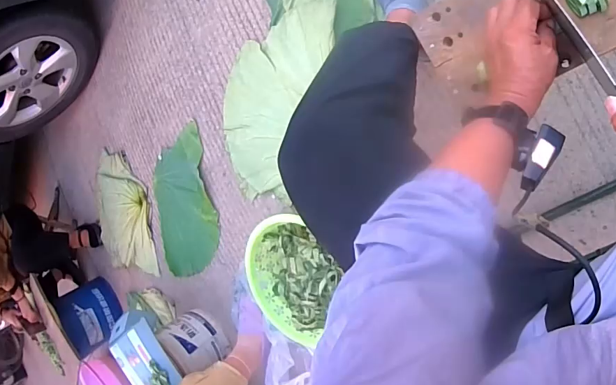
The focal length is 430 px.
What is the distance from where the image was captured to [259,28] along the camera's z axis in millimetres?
959

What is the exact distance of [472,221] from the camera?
33.2cm

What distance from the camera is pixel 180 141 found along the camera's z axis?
119.8cm

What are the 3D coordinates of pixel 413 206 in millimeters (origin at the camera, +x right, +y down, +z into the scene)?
(85, 12, 340)

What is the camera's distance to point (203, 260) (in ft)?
4.174

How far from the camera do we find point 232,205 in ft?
3.710

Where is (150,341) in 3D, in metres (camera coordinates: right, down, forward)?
(-0.466, 0.379, 1.091)

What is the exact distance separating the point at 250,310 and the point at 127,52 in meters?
0.880

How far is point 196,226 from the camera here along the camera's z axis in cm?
123.6

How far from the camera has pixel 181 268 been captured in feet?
4.388

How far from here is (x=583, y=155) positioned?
2.110 ft

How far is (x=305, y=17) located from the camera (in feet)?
2.846

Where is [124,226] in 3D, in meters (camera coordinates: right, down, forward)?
(-0.666, 0.102, 1.420)

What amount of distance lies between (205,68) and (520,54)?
2.877 ft
